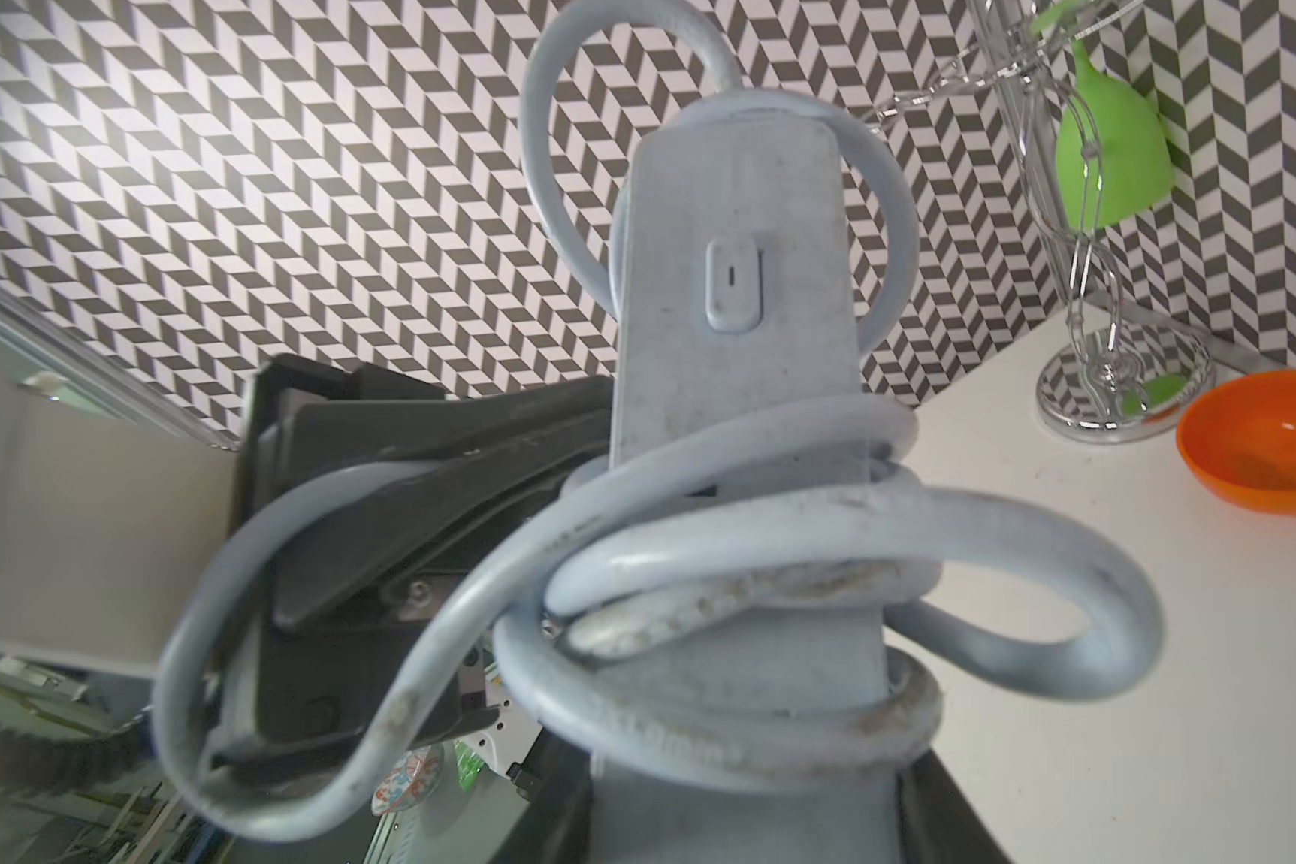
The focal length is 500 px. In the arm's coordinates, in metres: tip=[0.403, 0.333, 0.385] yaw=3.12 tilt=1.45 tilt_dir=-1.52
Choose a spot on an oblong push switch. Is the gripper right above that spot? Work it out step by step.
Oblong push switch: pixel (732, 282)
Going straight down, the gripper lands at: (725, 719)
Gap right in the picture ≈ 0.037 m
Gap up in the picture ≈ 0.033 m
Picture right, in the arm's axes = (cos(yaw), sin(yaw)) = (cos(3.12), sin(3.12)) = (-1.000, 0.022)
Picture up, in the arm's axes = (-sin(yaw), cos(yaw)) = (-0.022, -1.000)
Move = gap right · picture right + gap up · picture up = 0.037 · (-1.000, 0.022) + 0.033 · (-0.022, -1.000) = (-0.038, -0.032) m
Target = tip + move = (0.403, 0.333) + (-0.038, -0.032) = (0.365, 0.301) m
Distance to move = √((-0.038)² + (-0.032)²) = 0.050 m
Lined up (within 0.02 m)? 0.050 ≥ 0.02, so no
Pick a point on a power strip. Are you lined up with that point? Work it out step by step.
Power strip: pixel (730, 353)
Going straight down, the gripper lands at: (725, 719)
Gap right in the picture ≈ 0.032 m
Gap up in the picture ≈ 0.025 m
Picture right, in the arm's axes = (cos(yaw), sin(yaw)) = (cos(3.12), sin(3.12)) = (-1.000, 0.022)
Picture up, in the arm's axes = (-sin(yaw), cos(yaw)) = (-0.022, -1.000)
Move = gap right · picture right + gap up · picture up = 0.032 · (-1.000, 0.022) + 0.025 · (-0.022, -1.000) = (-0.033, -0.024) m
Target = tip + move = (0.403, 0.333) + (-0.033, -0.024) = (0.370, 0.309) m
Distance to move = √((-0.033)² + (-0.024)²) = 0.041 m
Lined up (within 0.02 m)? 0.041 ≥ 0.02, so no
